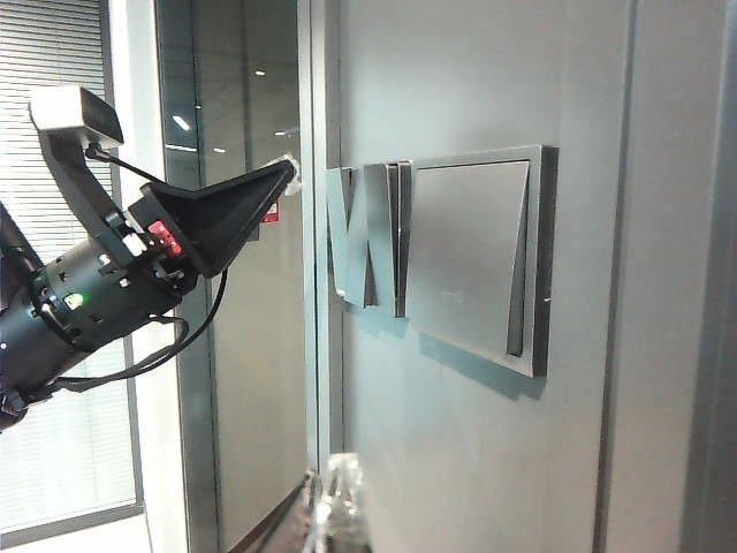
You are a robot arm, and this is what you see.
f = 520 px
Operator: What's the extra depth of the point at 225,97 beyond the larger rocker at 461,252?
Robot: 1.476 m
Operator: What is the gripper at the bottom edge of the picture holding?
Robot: Nothing visible
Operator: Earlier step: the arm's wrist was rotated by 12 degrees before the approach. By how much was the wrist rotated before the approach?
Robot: The wrist was rotated by 12 degrees.
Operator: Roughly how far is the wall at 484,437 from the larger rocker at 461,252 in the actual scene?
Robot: 0.085 m
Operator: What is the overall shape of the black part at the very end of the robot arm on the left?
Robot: It is roughly a wedge that tapers to a narrow tip.
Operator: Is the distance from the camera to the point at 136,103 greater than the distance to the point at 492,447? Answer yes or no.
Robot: yes
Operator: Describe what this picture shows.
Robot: A black robot arm with cables reaches in from the left near a grey wall fitted with light switches, with a glass panel and window blinds behind it.
